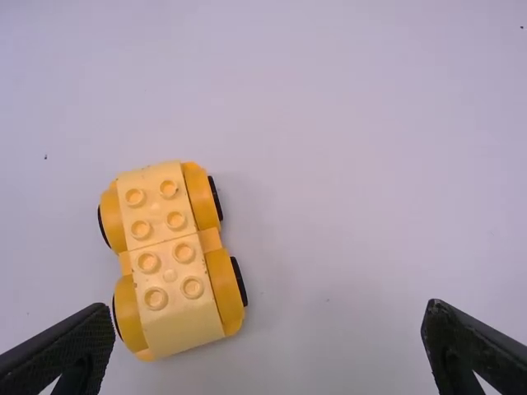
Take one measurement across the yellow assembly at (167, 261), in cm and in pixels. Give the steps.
Real span ≈ 8.8 cm
Opposite edges: (142, 169), (191, 347)
Span in the image = √((191 - 142)² + (347 - 169)²) = 185 px
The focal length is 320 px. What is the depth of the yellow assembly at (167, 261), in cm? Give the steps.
Depth = focal length · real span / span in the image = 320 · 8.8 / 185 = 15.2 cm
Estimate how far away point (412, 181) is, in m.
0.214
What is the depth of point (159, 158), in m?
0.205
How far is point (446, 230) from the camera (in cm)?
20.3
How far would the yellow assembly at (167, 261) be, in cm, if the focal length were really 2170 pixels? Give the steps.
Depth = focal length · real span / span in the image = 2170 · 8.8 / 185 = 103.2 cm
